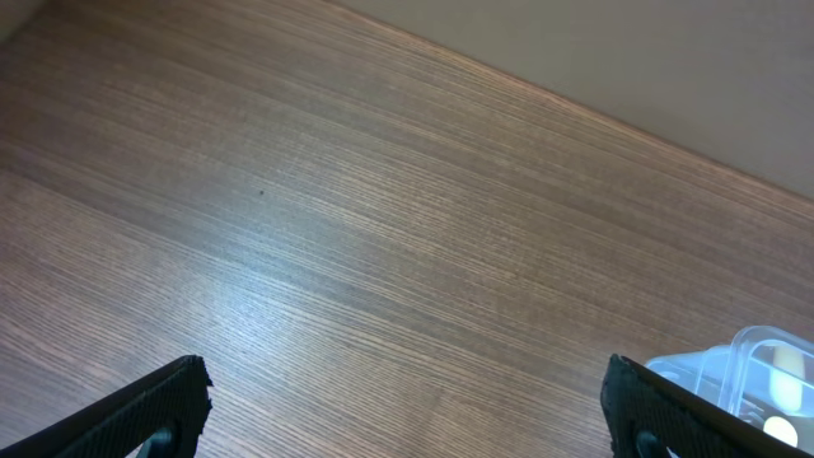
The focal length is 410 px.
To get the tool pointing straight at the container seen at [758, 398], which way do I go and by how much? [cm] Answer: 25.1 cm right / 16.5 cm down.
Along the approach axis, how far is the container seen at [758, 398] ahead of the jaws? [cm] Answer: 14.0 cm.
